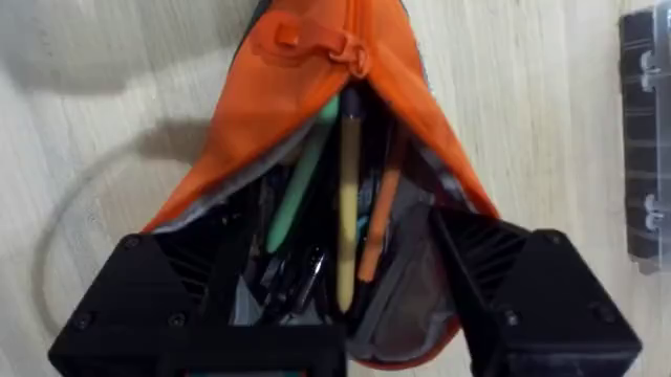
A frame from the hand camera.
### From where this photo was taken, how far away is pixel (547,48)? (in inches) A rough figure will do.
11

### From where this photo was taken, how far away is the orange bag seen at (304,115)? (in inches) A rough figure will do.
7

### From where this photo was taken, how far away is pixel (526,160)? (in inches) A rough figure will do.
11

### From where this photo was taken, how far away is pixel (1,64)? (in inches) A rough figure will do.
8

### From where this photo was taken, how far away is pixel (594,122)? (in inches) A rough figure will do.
11

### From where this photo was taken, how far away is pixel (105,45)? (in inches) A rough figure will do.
8

